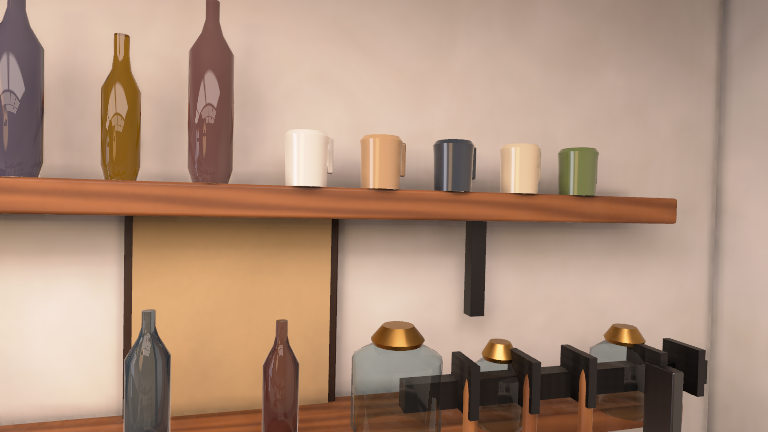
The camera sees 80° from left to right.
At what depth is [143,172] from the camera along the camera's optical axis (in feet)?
3.49

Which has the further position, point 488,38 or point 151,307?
point 488,38

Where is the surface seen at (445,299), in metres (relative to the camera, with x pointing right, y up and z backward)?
(0.171, -0.232, -1.267)

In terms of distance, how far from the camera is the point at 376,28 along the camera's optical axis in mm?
1196

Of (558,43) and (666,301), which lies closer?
(558,43)

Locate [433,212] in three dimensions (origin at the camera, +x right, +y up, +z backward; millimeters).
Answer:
(115, 8, -1059)

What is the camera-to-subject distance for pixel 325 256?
3.744ft

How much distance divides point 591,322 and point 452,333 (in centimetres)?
45.7

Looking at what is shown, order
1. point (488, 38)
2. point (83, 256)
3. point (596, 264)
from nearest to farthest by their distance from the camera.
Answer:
point (83, 256) < point (488, 38) < point (596, 264)

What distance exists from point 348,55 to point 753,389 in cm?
154.4

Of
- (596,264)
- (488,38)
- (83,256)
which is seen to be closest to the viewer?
(83,256)

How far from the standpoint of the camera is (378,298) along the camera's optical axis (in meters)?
1.22

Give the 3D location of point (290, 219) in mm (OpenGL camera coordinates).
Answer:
(-229, -9, -1117)

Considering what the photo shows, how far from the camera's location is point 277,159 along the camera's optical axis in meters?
1.14

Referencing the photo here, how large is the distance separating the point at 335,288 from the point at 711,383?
1308 mm

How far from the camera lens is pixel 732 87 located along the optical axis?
1.46 meters

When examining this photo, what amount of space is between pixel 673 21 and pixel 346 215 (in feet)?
4.09

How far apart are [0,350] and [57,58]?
657 millimetres

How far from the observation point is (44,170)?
1014 millimetres

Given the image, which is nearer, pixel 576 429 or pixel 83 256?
pixel 83 256

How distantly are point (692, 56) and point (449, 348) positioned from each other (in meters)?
1.21

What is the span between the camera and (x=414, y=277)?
124.2cm

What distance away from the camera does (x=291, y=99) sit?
1.15 meters
